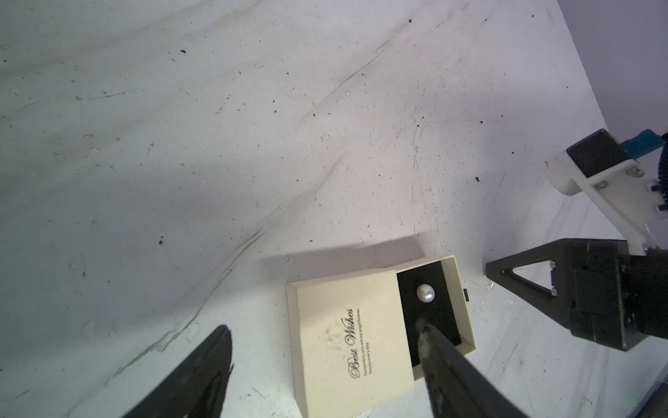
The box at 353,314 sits 0.072m from the gripper's fingertips.
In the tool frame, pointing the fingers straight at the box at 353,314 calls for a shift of 0.017m to the right and 0.048m down.
